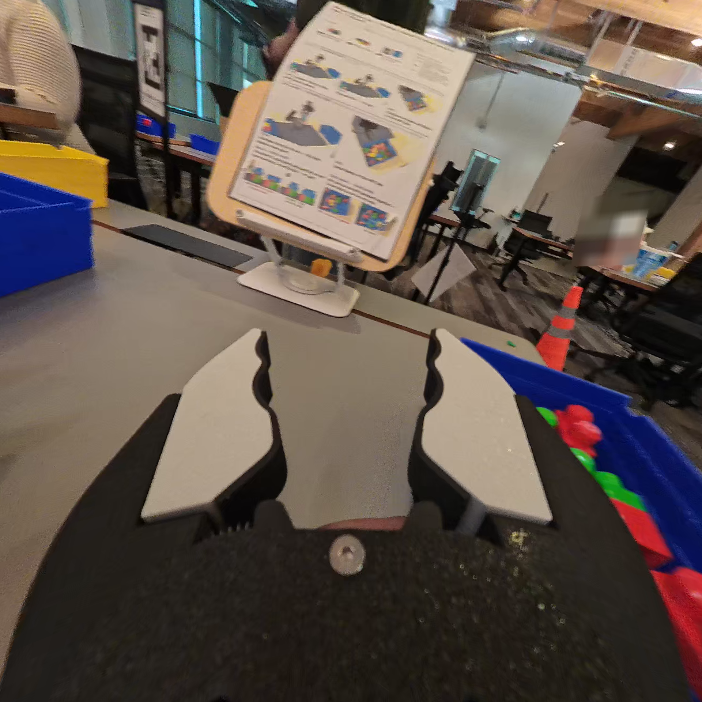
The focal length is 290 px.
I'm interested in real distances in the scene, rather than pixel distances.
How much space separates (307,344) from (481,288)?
3.983 meters

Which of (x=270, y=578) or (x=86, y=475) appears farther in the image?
(x=86, y=475)

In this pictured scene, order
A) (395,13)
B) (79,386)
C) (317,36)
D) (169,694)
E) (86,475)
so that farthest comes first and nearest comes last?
(395,13), (317,36), (79,386), (86,475), (169,694)

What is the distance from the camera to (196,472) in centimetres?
6.6

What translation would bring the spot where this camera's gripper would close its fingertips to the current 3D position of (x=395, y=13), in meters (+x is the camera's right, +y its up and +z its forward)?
(0.110, 0.819, 0.580)

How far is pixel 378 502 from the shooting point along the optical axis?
0.270m

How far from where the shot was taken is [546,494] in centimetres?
6.2

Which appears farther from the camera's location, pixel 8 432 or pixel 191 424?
pixel 8 432

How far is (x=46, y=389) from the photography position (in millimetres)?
277

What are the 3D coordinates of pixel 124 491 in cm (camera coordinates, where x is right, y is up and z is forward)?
(-4.8, -3.0, 6.2)

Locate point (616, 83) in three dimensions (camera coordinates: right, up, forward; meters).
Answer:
(3.416, 3.435, 3.783)

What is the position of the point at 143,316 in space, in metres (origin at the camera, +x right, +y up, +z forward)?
(-0.285, 0.047, 0.405)

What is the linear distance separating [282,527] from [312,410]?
0.292 meters

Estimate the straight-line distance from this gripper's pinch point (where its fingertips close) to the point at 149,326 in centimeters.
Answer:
36.4

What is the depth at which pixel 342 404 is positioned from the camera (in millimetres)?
366

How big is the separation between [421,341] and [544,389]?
0.756ft

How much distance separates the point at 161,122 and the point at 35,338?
108.0 cm

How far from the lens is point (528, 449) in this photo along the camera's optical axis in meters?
0.072

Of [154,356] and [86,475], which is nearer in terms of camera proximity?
[86,475]

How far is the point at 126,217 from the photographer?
0.688 meters

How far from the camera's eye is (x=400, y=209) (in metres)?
0.473

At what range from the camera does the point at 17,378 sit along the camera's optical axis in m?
0.278

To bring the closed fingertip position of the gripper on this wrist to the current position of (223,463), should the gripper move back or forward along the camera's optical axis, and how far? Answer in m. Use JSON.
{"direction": "back", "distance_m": 0.075}

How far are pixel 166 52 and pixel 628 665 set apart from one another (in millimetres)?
1430

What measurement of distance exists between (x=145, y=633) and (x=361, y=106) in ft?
2.015

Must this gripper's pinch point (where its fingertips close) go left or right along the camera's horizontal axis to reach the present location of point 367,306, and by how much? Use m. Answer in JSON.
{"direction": "right", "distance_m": 0.036}

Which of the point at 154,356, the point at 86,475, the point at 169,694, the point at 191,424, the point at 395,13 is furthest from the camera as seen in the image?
the point at 395,13
